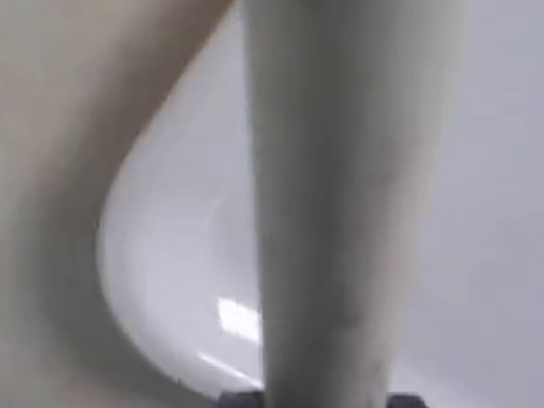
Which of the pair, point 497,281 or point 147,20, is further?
point 497,281

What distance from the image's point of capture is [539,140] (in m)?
0.149

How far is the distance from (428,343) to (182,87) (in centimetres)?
6.9

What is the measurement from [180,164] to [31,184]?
0.081 feet

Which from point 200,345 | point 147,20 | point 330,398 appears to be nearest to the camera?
point 330,398

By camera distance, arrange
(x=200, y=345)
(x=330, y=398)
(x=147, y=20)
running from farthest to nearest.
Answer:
(x=200, y=345) > (x=147, y=20) > (x=330, y=398)

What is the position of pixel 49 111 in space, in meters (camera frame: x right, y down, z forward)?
(-0.034, -0.014, 0.139)

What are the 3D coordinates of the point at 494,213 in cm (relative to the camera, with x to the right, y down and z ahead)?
(3.9, 0.2, 15.5)

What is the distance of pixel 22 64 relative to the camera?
13.5 cm

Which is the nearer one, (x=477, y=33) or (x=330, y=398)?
(x=330, y=398)

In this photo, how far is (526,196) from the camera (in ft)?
0.505

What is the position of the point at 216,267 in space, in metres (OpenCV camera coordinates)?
(-0.009, 0.011, 0.152)

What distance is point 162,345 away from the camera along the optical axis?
15.2 cm

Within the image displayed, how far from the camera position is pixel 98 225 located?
0.147 metres

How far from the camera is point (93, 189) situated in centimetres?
14.6

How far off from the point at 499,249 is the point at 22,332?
85 millimetres

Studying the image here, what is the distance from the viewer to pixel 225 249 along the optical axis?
0.151 metres

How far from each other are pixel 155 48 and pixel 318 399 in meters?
0.064

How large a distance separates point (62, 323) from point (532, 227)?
0.084 metres

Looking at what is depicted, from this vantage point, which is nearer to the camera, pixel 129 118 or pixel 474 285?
pixel 129 118

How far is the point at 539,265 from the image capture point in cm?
16.1

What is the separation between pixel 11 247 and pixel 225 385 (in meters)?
0.043

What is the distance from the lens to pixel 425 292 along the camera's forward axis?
6.31 inches
